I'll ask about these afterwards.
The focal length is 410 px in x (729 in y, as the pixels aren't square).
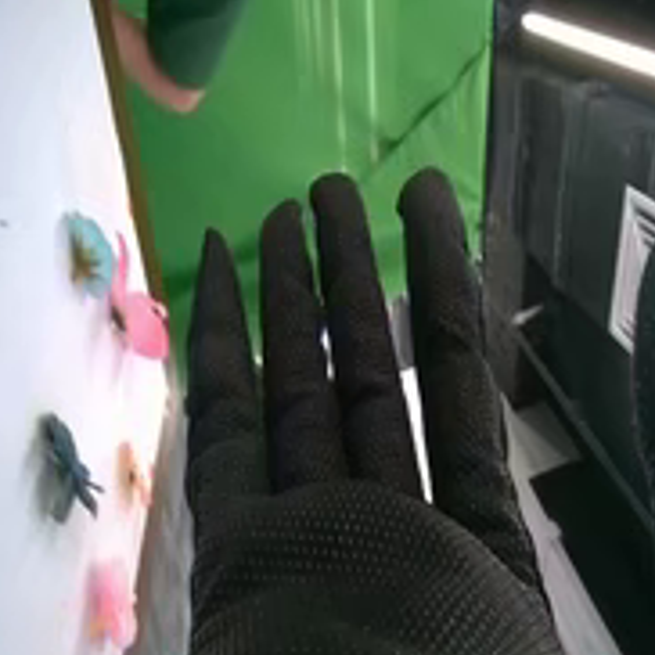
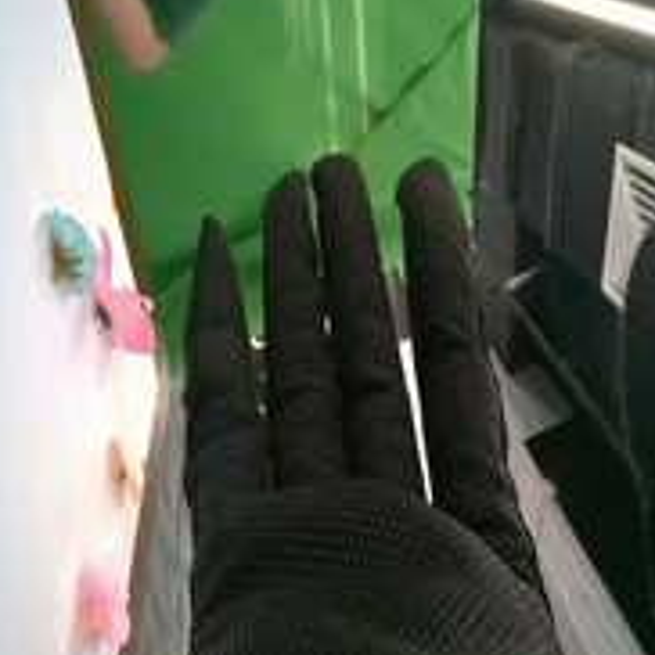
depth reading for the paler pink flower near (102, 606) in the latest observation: 12.0 inches
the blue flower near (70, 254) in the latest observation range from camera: 12.5 inches
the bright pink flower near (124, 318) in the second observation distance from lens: 14.9 inches
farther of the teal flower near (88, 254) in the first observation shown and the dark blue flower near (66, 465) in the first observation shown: the teal flower
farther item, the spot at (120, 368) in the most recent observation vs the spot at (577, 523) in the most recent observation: the spot at (577, 523) in the most recent observation
